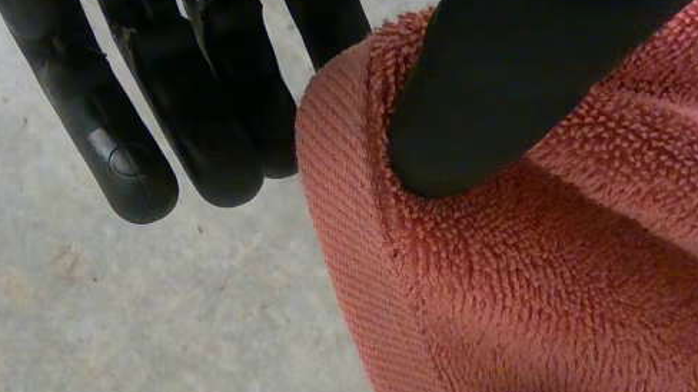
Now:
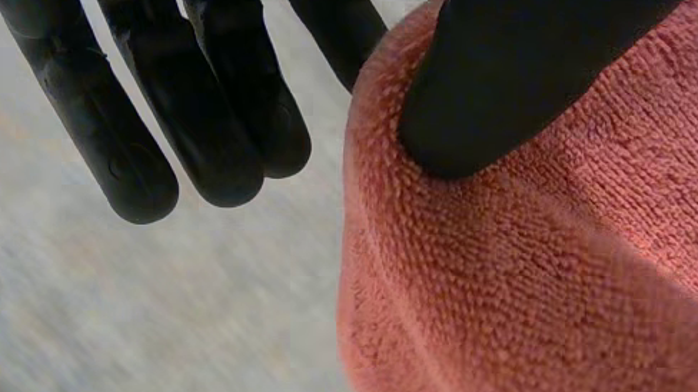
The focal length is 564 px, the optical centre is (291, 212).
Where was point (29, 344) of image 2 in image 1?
out of view
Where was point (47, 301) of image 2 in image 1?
out of view
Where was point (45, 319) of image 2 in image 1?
out of view
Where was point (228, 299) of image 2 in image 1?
out of view
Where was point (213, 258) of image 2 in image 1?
[130, 347]
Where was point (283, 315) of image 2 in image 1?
out of view
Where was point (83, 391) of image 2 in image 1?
out of view
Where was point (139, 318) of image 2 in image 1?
out of view
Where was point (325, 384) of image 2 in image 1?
out of view
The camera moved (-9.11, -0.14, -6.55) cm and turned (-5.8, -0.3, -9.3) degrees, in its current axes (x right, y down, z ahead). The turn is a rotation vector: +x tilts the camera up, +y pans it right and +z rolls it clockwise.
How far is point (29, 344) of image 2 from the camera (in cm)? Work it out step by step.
In image 1: out of view, so can't triangulate
Estimated depth ≈ 64.8 cm
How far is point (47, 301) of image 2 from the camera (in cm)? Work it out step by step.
In image 1: out of view, so can't triangulate
Estimated depth ≈ 65.0 cm
